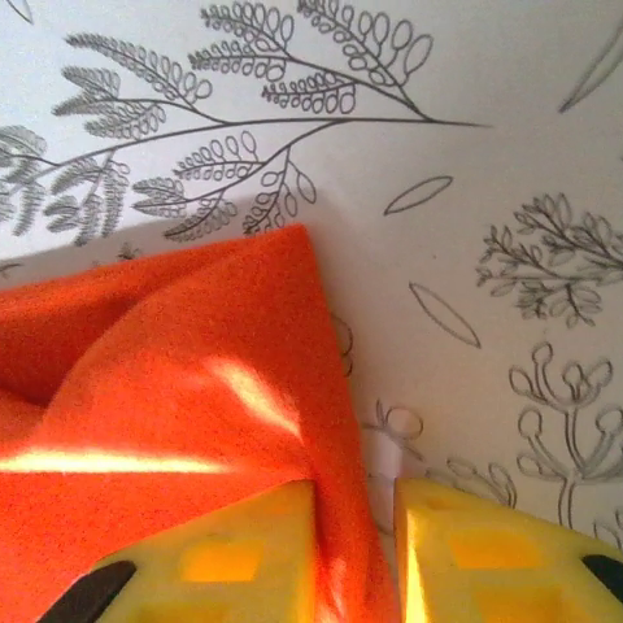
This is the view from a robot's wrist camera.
sideways offset of the cloth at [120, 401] from fingertips ... Left 4.6 cm
Tool tip up/down in camera frame to the cloth ... Up
the cloth range from camera ... 9.9 cm
